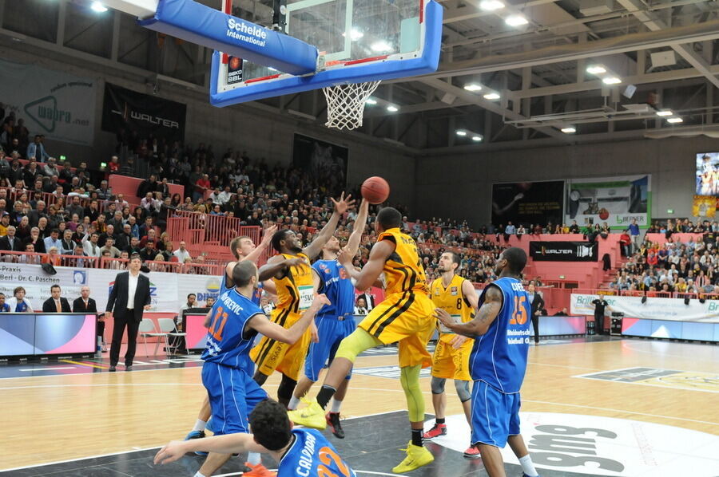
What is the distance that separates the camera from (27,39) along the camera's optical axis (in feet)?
76.1

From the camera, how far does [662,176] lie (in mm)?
35438

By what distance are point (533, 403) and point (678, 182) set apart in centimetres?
2915

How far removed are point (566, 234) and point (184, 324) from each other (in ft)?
82.3

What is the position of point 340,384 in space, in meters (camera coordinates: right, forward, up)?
(-0.17, 6.04, -1.29)

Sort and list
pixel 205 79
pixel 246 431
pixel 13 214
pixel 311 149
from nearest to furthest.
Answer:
pixel 246 431 < pixel 13 214 < pixel 205 79 < pixel 311 149

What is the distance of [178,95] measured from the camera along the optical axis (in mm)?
28766

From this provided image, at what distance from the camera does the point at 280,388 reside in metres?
6.78

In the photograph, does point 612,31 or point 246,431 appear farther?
point 612,31

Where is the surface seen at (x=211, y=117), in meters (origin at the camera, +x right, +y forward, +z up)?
(-6.56, 30.22, 5.36)

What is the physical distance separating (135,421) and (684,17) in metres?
21.5

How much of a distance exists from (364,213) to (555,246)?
97.5ft

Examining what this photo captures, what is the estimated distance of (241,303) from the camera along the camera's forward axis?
466cm

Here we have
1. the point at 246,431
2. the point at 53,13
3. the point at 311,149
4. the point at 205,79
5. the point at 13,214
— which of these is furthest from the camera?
the point at 311,149

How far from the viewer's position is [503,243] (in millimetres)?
36875

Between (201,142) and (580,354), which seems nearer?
(580,354)

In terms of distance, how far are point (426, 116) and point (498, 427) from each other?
3839 centimetres

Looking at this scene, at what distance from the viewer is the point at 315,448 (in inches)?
132

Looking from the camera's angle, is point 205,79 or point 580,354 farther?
point 205,79

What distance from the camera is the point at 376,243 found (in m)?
5.96

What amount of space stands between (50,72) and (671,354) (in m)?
22.5

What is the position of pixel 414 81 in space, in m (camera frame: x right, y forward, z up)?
(2.53, 31.50, 7.25)

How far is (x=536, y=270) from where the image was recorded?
35.1 metres
